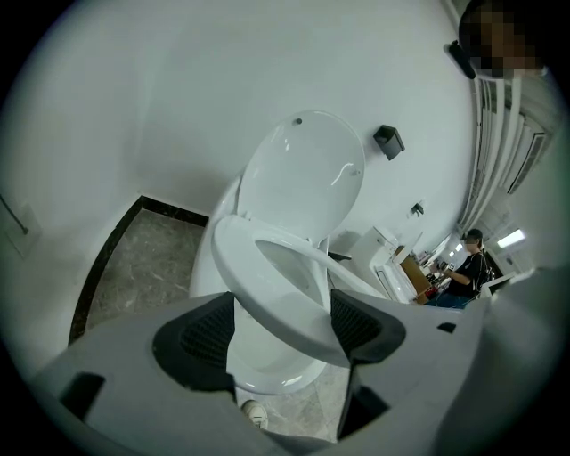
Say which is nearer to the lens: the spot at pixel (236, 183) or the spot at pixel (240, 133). The spot at pixel (236, 183)
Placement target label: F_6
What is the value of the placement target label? F_6
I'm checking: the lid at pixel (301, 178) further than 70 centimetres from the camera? No
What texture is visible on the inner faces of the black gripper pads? Parallel ridges
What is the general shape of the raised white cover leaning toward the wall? Oval
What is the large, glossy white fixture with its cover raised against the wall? It is a toilet.
